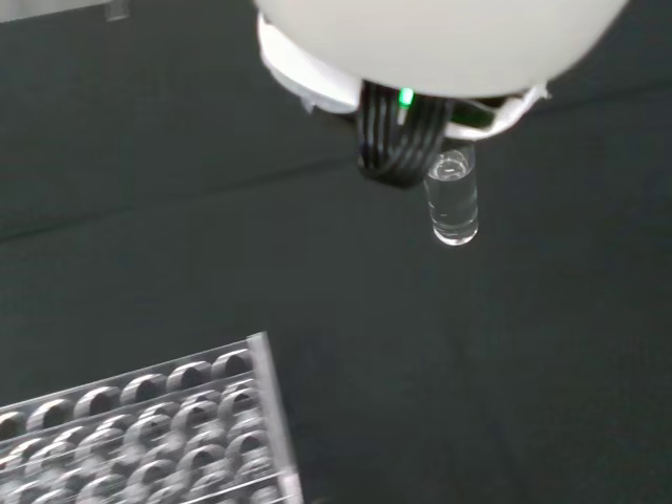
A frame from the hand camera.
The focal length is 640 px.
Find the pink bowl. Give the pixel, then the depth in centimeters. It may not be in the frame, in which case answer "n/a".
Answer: n/a
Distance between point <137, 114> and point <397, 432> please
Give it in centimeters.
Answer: 38.4 centimetres
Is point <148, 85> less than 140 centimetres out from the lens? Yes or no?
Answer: yes
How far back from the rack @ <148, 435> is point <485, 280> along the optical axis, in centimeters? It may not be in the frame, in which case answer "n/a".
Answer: 8.2 centimetres
